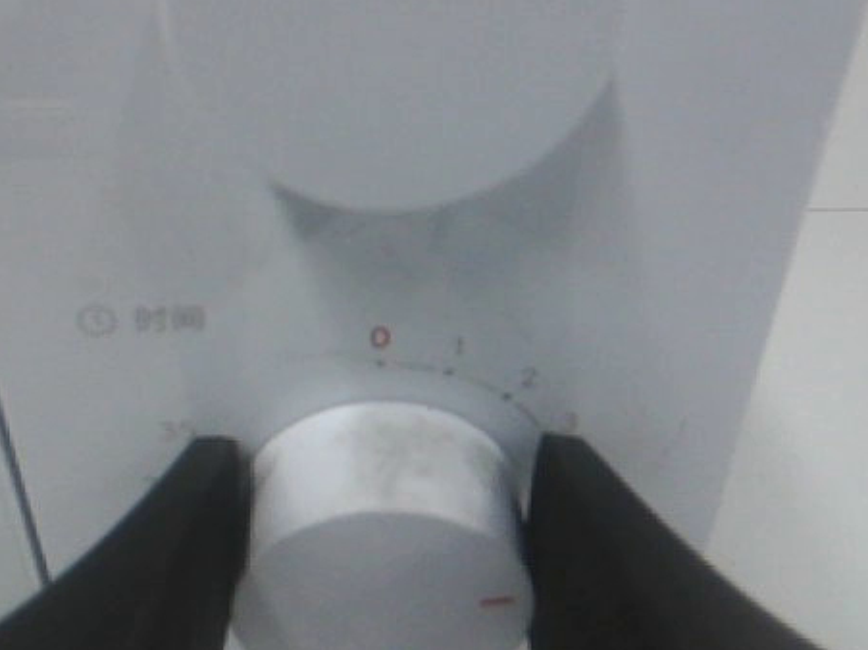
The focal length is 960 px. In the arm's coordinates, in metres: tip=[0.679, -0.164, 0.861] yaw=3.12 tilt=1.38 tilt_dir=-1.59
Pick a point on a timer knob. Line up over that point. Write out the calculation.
Timer knob: at (383, 524)
Going straight down, the gripper lands at: (383, 507)
Offset right in the picture ≈ -0.001 m
Offset up in the picture ≈ -0.012 m
Picture right, in the arm's axes = (cos(yaw), sin(yaw)) = (cos(3.12), sin(3.12)) = (-1.000, 0.022)
Picture up, in the arm's axes = (-sin(yaw), cos(yaw)) = (-0.022, -1.000)
Move = offset right * picture right + offset up * picture up = -0.001 * (-1.000, 0.022) + (-0.012) * (-0.022, -1.000) = (0.001, 0.012) m
New position = tip + move = (0.679, -0.164) + (0.001, 0.012) = (0.680, -0.152) m
Length of the move = sqrt(0.001^2 + 0.012^2) = 0.012 m
Lined up to begin with (within 0.02 m)? 0.012 < 0.02, so yes
